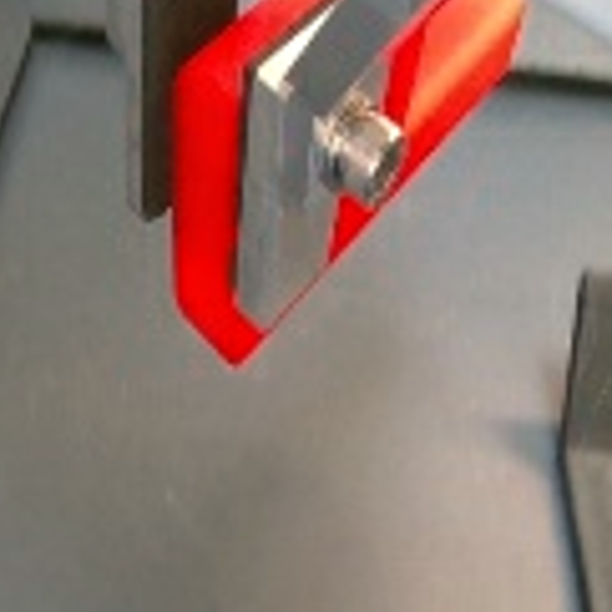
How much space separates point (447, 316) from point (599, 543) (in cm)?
7.8

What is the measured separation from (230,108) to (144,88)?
18 millimetres

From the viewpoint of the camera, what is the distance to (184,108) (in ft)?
0.464

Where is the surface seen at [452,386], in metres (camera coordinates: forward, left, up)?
(0.270, -0.047, -0.020)

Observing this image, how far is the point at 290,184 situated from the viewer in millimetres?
123

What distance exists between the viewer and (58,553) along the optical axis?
21.7 centimetres

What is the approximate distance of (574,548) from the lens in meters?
0.242

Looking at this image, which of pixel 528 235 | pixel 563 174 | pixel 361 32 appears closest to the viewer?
pixel 361 32

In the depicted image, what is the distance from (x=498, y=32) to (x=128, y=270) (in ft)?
0.466

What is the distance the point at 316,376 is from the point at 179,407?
4.6cm

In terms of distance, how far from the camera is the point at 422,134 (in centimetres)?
18.2

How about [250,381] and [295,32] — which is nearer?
[295,32]

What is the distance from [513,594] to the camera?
23.1cm

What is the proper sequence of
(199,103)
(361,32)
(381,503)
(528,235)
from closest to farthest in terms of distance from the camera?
(361,32) → (199,103) → (381,503) → (528,235)

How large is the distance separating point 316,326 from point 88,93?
0.133 m

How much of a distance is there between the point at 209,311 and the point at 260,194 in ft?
0.121

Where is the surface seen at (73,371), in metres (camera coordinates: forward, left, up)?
(0.253, 0.077, -0.016)

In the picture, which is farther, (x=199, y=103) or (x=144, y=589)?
(x=144, y=589)

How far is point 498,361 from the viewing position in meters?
0.279

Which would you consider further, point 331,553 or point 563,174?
point 563,174

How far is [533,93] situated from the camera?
0.366m

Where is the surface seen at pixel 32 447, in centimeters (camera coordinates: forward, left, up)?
(23.5, 8.4, -3.3)

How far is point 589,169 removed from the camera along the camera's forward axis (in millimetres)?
341
